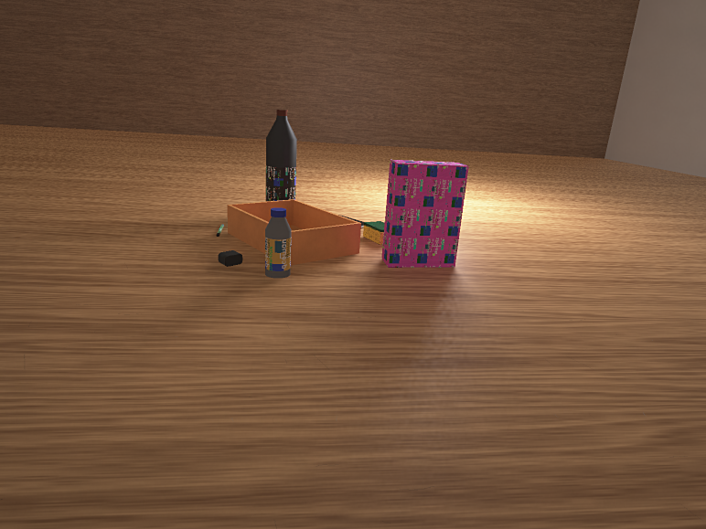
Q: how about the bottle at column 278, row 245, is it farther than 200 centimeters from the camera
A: no
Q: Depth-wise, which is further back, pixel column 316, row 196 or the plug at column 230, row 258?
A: pixel column 316, row 196
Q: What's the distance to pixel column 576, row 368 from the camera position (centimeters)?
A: 68.5
